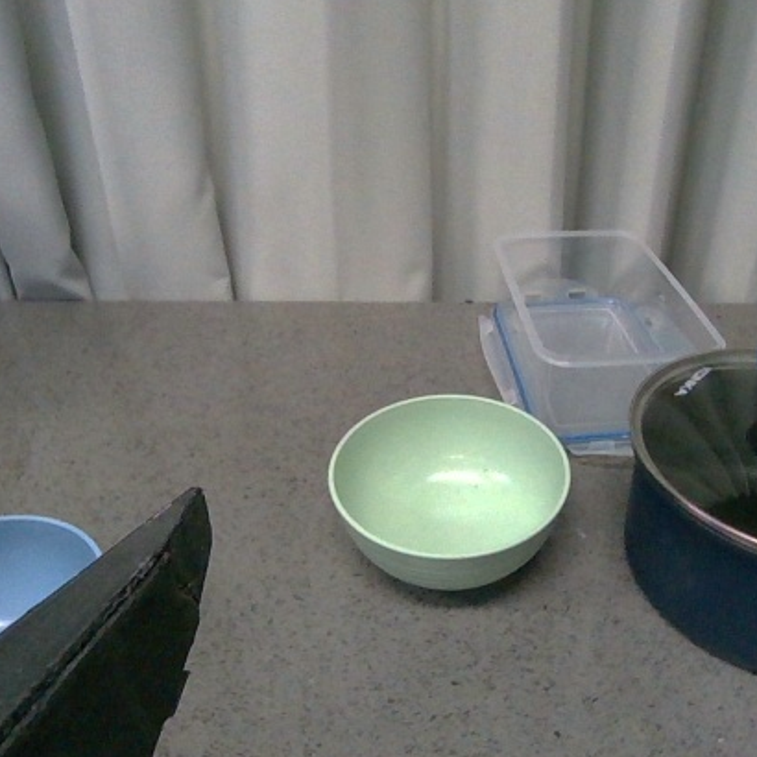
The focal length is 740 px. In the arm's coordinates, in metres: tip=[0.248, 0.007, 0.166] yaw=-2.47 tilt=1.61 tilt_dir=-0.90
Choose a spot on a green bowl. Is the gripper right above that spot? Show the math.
Green bowl: at (447, 480)
Going straight down, the gripper lands: below the picture
Error right in the picture ≈ -0.010 m
Error up in the picture ≈ 0.290 m
Picture right, in the arm's axes = (cos(yaw), sin(yaw)) = (cos(-2.47), sin(-2.47)) = (-0.783, -0.622)
Picture up, in the arm's axes = (-sin(yaw), cos(yaw)) = (0.622, -0.783)
Move = error right × picture right + error up × picture up = -0.010 × (-0.783, -0.622) + 0.290 × (0.622, -0.783) = (0.188, -0.221) m
Target = tip + move = (0.248, 0.007) + (0.188, -0.221) = (0.436, -0.214) m
Length of the move = √(0.188² + (-0.221)²) = 0.290 m
Lined up (within 0.02 m)? 0.290 ≥ 0.02, so no
